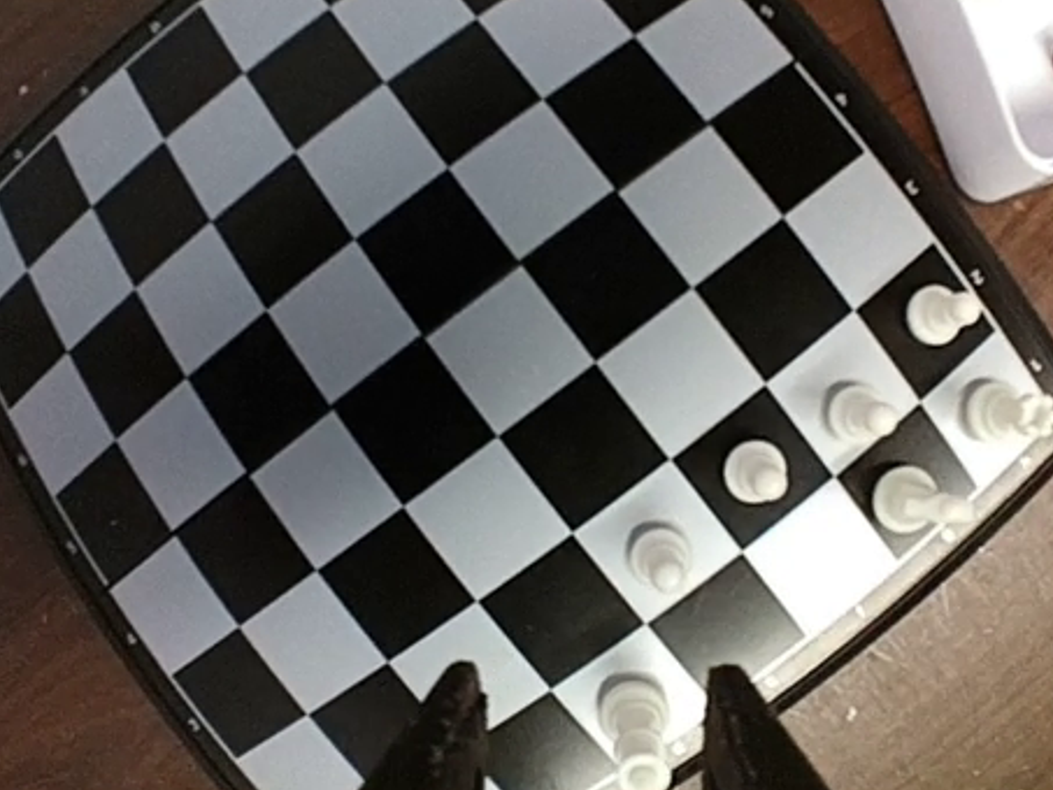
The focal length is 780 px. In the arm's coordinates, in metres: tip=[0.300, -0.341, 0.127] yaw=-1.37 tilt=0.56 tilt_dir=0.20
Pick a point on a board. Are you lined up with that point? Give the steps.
Board: pixel (398, 282)
Going straight down, the gripper lands at: (595, 553)
Gap right in the picture ≈ -0.052 m
Gap up in the picture ≈ 0.070 m
Picture right, in the arm's axes = (cos(yaw), sin(yaw)) = (cos(-1.37), sin(-1.37)) = (0.199, -0.980)
Picture up, in the arm's axes = (-sin(yaw), cos(yaw)) = (0.980, 0.199)
Move = gap right × picture right + gap up × picture up = -0.052 × (0.199, -0.980) + 0.070 × (0.980, 0.199) = (0.058, 0.065) m
New position = tip + move = (0.300, -0.341) + (0.058, 0.065) = (0.358, -0.276) m
Length of the move = √(0.058² + 0.065²) = 0.087 m
Lined up (within 0.02 m)? 0.087 ≥ 0.02, so no
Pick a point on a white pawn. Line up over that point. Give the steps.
White pawn: pixel (942, 312)
Going straight down, the gripper lands at: (595, 553)
Gap right in the picture ≈ 0.090 m
Gap up in the picture ≈ 0.061 m
Picture right, in the arm's axes = (cos(yaw), sin(yaw)) = (cos(-1.37), sin(-1.37)) = (0.199, -0.980)
Picture up, in the arm's axes = (-sin(yaw), cos(yaw)) = (0.980, 0.199)
Move = gap right × picture right + gap up × picture up = 0.090 × (0.199, -0.980) + 0.061 × (0.980, 0.199) = (0.078, -0.076) m
New position = tip + move = (0.300, -0.341) + (0.078, -0.076) = (0.378, -0.417) m
Length of the move = √(0.078² + (-0.076)²) = 0.109 m
Lined up already (within 0.02 m)? 0.109 ≥ 0.02, so no
